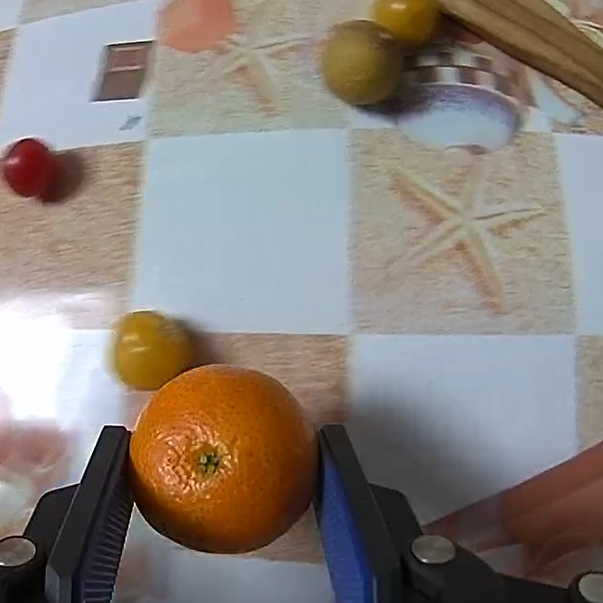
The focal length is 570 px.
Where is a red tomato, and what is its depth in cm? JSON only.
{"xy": [30, 169], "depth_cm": 17.7}
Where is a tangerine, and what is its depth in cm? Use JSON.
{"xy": [221, 443], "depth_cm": 10.1}
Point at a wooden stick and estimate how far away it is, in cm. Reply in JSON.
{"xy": [572, 60], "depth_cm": 14.5}
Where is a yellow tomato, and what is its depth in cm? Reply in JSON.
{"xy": [408, 14], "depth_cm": 15.4}
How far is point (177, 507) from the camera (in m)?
0.100
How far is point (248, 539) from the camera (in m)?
0.101
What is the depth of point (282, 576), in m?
0.146
